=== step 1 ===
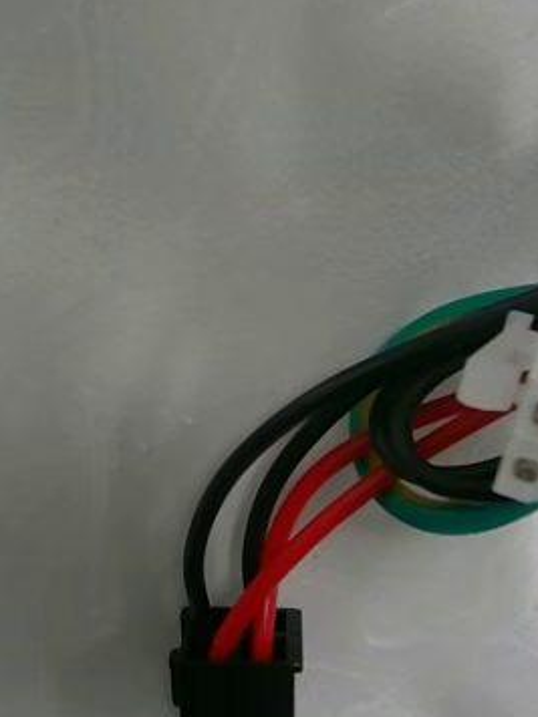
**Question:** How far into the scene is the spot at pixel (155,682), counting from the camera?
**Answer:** 9.4 cm

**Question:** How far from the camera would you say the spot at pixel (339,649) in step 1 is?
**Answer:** 9.7 cm

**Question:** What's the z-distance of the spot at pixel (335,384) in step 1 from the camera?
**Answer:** 8.3 cm

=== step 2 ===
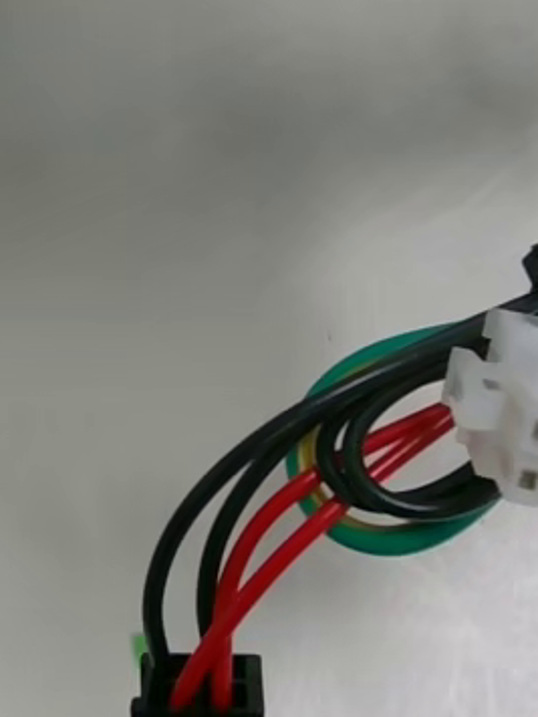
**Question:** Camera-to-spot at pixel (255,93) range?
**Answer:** 13.1 cm

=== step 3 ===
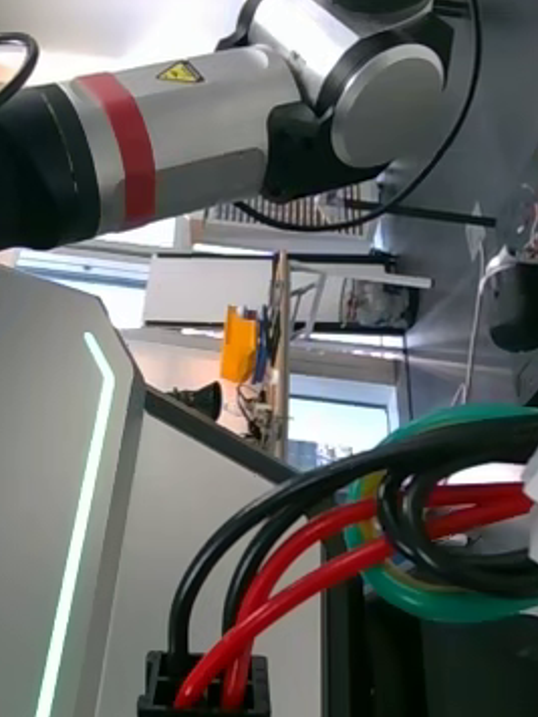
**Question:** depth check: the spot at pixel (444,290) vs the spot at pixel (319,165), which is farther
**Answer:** The spot at pixel (444,290)

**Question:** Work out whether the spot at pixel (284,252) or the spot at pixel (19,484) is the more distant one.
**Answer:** The spot at pixel (284,252)

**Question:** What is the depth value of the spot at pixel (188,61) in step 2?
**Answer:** 13.0 cm

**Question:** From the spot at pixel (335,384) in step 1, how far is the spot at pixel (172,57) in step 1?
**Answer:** 3.6 cm

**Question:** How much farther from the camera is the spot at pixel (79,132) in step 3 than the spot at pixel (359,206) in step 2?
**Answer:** 29.6 cm

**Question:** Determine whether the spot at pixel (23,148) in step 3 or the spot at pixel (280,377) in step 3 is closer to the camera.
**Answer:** The spot at pixel (23,148) in step 3

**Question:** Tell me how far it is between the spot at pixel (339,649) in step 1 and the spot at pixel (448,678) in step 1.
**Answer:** 1.5 cm

